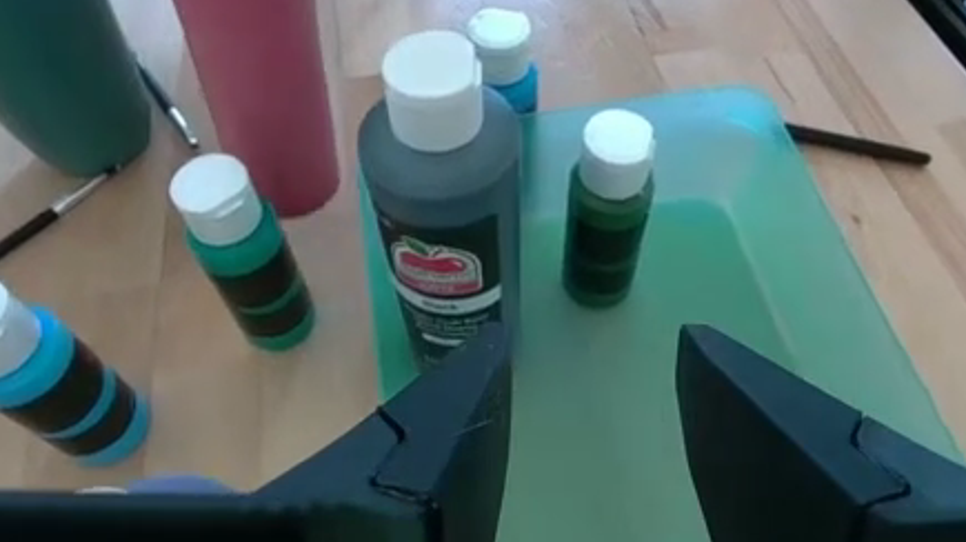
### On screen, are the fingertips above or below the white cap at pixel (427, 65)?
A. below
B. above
A

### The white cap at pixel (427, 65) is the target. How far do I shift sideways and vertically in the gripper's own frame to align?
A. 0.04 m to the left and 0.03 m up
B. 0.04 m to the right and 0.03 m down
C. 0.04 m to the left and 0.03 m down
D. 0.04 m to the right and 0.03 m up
A

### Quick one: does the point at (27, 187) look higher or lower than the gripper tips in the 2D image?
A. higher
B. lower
A

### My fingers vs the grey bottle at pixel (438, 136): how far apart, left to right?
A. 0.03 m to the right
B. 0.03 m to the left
B

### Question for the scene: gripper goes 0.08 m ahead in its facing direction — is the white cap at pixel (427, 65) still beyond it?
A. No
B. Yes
B

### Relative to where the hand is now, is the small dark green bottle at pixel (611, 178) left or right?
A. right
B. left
A

